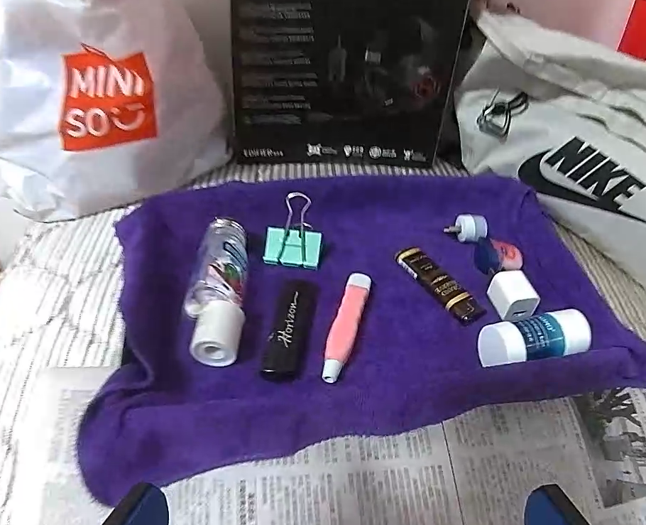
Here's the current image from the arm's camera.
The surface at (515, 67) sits 35.7 cm from the camera.
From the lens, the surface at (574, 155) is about 35.4 cm away.
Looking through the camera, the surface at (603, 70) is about 32.4 cm away.
